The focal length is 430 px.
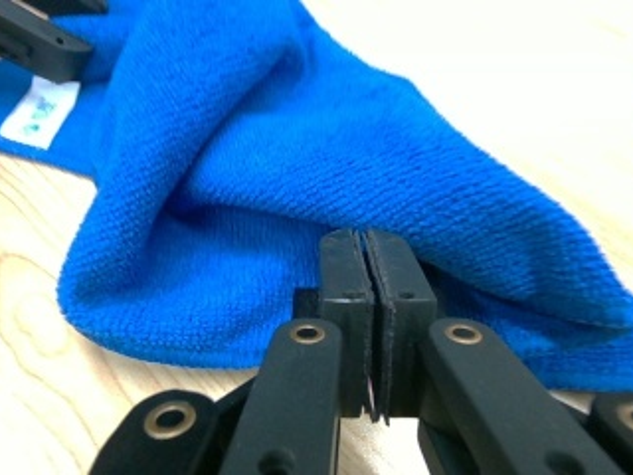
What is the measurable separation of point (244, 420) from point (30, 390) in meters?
0.103

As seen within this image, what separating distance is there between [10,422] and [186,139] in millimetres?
94

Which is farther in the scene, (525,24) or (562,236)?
(525,24)

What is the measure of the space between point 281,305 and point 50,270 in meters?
0.084

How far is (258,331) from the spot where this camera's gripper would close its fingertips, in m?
0.031

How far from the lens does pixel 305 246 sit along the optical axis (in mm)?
127

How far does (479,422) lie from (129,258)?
103mm

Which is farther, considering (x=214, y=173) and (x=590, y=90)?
(x=590, y=90)

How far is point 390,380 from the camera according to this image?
77 millimetres

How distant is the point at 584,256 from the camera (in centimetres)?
10.3

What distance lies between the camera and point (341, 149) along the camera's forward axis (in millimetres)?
135

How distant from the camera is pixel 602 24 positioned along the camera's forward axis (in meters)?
0.218

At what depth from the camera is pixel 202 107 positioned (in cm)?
13.8

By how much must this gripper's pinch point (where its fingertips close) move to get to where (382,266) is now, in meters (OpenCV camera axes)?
(0.003, -0.001, -0.026)

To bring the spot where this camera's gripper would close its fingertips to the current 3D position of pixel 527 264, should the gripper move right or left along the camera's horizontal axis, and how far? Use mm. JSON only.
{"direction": "right", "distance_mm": 44}

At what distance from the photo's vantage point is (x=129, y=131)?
0.133 meters

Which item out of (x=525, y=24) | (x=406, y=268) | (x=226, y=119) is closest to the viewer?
(x=406, y=268)

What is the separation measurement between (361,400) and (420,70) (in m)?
0.166

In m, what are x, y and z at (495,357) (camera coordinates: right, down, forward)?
(0.026, 0.018, 0.063)

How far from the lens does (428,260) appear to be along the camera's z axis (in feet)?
0.331

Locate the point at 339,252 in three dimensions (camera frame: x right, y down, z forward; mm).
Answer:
(5, 3, 93)

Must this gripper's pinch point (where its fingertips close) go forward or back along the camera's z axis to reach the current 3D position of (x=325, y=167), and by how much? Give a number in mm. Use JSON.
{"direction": "forward", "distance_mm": 19}

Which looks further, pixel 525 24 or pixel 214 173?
pixel 525 24

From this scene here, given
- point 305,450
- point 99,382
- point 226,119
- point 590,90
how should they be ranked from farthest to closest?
point 590,90 → point 226,119 → point 99,382 → point 305,450

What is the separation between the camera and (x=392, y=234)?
3.95 inches

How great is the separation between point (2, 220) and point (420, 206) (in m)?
0.145

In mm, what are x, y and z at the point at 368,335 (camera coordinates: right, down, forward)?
(9, 18, 77)
